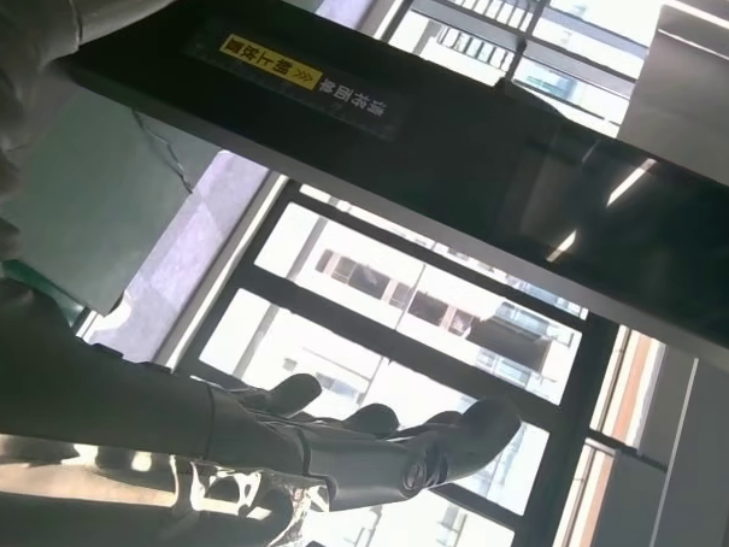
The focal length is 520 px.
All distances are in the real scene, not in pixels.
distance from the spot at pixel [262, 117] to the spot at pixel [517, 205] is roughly 21.8 centimeters
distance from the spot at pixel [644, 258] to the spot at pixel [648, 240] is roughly 1.7 centimeters
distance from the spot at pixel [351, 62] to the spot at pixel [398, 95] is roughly 5.3 centimeters
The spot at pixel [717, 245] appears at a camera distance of 40.4 centimeters.
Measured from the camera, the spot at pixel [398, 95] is 44.0 centimeters away.
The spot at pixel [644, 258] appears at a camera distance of 39.9 centimeters.
